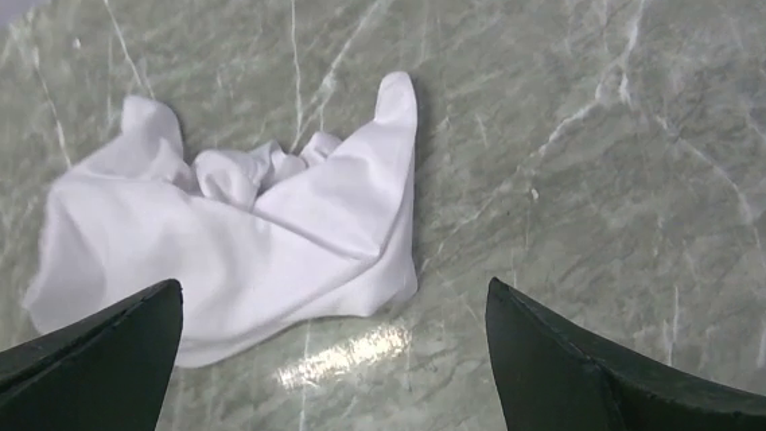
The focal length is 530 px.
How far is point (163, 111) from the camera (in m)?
0.468
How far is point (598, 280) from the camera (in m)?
0.329
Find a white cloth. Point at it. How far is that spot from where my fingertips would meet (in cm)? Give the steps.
Where the fingertips would meet: pixel (330, 296), depth: about 14.9 cm
White cloth: pixel (275, 239), depth: about 37.3 cm
Forward = object depth - fingertip depth = 37.3 - 14.9 = 22.4 cm
Right of the fingertips: about -4.7 cm
Down from the fingertips: about -1.2 cm
Distance = sqrt(forward^2 + right^2 + down^2) = sqrt(22.4^2 + (-4.7)^2 + (-1.2)^2) = 22.9 cm
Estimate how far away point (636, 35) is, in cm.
35.8
